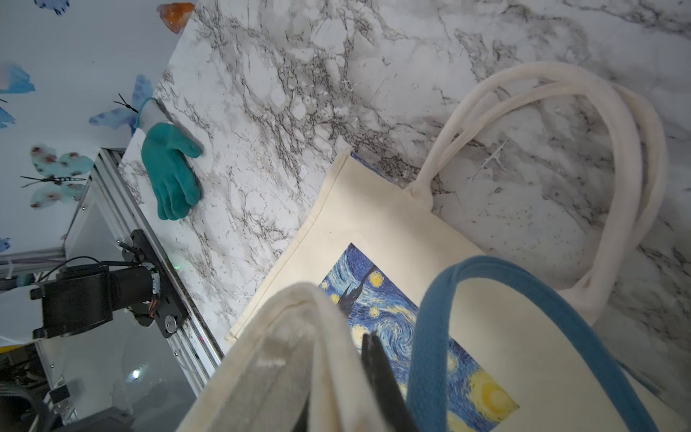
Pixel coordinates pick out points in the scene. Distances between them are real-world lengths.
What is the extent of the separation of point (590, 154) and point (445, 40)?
0.18m

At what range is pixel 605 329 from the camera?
219 millimetres

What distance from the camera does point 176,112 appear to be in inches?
17.16

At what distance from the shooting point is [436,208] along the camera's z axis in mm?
270

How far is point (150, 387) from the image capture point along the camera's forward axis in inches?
18.57

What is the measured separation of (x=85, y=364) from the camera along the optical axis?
1.855ft

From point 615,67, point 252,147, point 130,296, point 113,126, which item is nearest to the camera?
point 615,67

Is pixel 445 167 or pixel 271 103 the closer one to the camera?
pixel 445 167

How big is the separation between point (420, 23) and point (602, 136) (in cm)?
20.9

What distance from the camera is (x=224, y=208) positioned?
0.40 metres

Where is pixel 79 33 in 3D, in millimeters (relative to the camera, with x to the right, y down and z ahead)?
(-443, -278, 398)

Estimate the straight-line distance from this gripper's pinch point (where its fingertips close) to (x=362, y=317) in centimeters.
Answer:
21.1

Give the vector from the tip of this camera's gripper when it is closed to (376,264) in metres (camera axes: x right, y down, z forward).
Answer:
(0.035, 0.005, 0.196)

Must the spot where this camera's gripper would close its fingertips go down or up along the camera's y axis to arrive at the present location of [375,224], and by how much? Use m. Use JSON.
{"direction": "up", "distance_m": 0.040}

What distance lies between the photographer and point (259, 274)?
36.7 cm

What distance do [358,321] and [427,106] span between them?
25.0 centimetres

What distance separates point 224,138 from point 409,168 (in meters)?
0.30

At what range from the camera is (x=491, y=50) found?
25.0 cm

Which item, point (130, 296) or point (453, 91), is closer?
point (453, 91)

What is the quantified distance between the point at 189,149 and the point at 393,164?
338 mm

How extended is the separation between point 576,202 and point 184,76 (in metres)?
0.58

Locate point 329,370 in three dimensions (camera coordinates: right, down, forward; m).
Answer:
(-0.005, 0.044, 0.073)

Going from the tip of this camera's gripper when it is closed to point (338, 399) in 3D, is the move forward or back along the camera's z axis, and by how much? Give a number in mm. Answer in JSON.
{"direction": "back", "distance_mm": 29}

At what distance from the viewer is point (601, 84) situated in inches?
8.04

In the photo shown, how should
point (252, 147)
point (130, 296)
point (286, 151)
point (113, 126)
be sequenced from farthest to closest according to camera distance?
point (113, 126), point (130, 296), point (252, 147), point (286, 151)

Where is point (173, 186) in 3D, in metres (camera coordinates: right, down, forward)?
(-0.299, -0.045, 0.415)

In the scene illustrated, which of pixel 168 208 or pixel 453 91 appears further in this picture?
pixel 168 208
